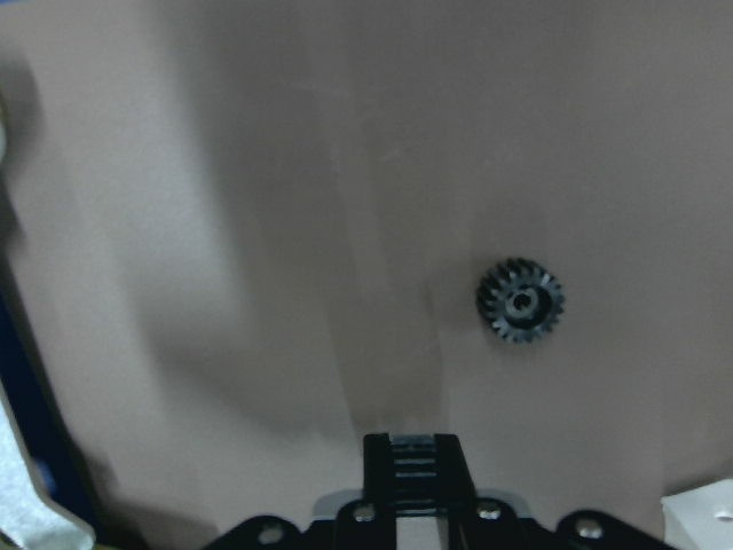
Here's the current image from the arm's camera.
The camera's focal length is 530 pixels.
Query: How wide is the bearing gear, for grasping purposes? (in cm)
Result: 2.3 cm
Query: Need depth of the bearing gear from the camera. (in cm)
Result: 14.5 cm
